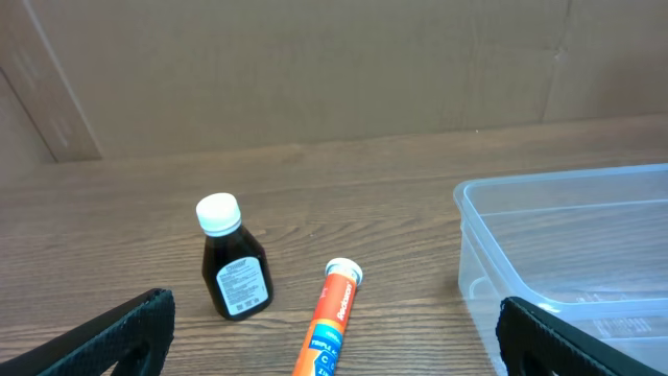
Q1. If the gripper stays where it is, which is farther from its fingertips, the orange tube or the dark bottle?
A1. dark bottle

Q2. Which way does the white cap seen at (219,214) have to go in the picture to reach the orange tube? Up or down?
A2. down

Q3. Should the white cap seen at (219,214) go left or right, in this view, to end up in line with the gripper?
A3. right

